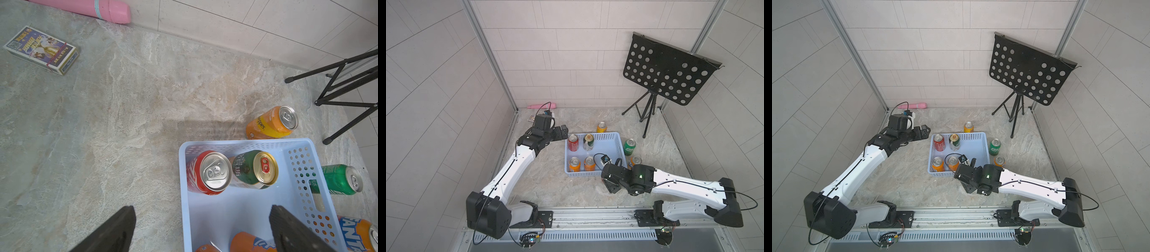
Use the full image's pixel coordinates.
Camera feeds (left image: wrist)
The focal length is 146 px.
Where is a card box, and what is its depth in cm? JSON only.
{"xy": [43, 50], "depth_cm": 27.2}
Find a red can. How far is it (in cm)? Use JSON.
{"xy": [208, 171], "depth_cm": 21.4}
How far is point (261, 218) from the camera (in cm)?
33.8
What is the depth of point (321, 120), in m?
0.532
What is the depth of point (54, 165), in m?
0.242
